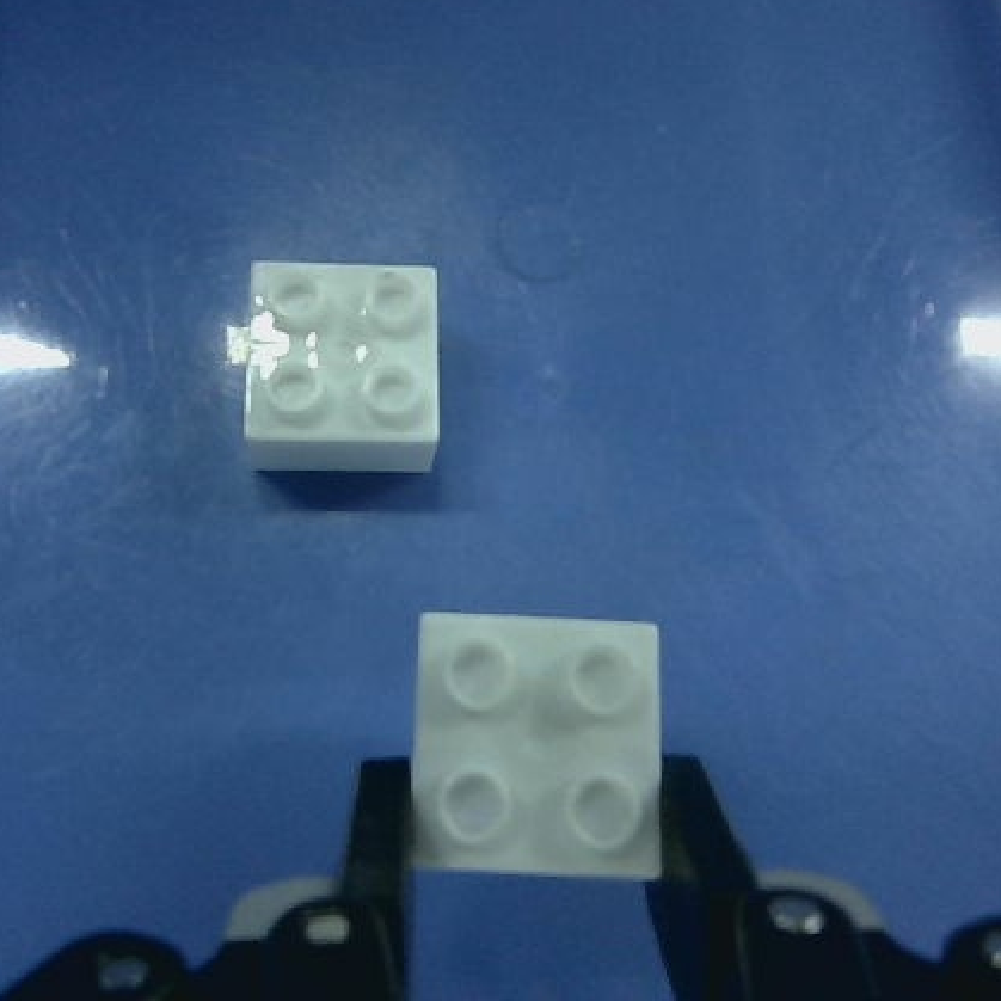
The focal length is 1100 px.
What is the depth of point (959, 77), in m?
0.24
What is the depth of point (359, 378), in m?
0.18
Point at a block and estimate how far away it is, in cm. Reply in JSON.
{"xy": [533, 760], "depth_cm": 14.2}
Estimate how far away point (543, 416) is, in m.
0.20
